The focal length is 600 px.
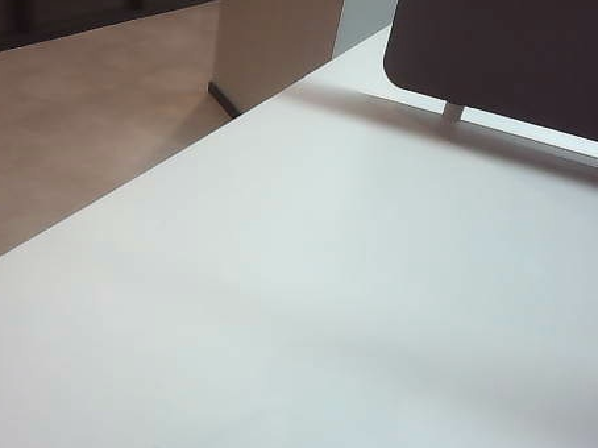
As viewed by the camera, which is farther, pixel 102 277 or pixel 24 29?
pixel 24 29

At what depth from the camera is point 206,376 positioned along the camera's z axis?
307 millimetres

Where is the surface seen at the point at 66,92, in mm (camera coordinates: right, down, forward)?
(-994, -560, 2554)

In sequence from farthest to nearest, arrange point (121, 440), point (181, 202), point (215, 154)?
point (215, 154)
point (181, 202)
point (121, 440)

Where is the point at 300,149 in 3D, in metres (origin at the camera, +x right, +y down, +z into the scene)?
(0.002, -0.074, 0.601)

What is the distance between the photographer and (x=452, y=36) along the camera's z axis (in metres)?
0.693

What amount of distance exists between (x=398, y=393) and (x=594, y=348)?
0.153 metres

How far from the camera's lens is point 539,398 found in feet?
1.114

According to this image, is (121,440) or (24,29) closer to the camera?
(121,440)

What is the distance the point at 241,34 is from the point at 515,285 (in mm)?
2303

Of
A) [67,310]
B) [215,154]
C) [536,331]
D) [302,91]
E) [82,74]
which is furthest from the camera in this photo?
[82,74]

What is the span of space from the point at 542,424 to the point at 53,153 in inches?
79.59

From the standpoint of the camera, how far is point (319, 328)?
358 millimetres

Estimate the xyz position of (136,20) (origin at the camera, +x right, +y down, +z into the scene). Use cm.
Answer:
(-102.1, -127.3, 378.5)

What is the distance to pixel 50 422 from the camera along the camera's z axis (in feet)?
0.868

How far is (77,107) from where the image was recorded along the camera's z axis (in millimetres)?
2442

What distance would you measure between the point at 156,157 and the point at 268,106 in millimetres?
1555

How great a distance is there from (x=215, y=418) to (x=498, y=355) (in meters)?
0.183

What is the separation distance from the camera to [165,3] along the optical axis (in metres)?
3.920

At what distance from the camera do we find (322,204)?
503 mm

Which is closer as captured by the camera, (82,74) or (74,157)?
(74,157)

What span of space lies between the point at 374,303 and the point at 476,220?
18.0cm

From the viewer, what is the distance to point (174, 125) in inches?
96.27
